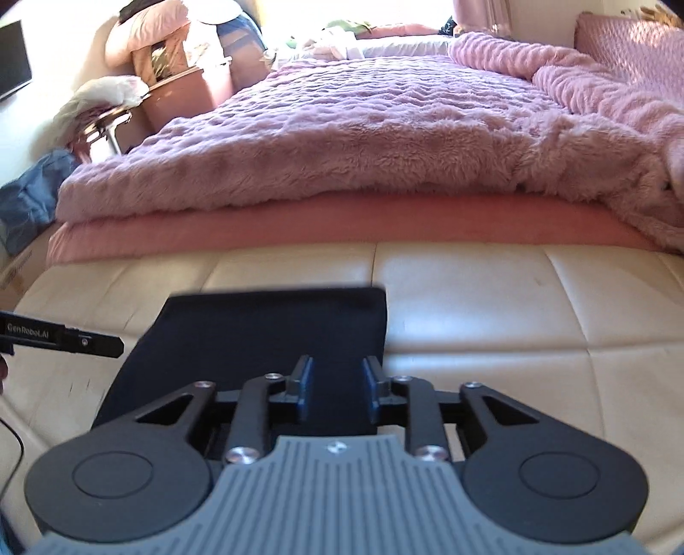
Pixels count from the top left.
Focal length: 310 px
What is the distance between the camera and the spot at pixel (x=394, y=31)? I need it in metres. 1.85m
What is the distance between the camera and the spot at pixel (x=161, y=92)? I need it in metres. 1.58m
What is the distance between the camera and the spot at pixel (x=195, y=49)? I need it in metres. 1.41m
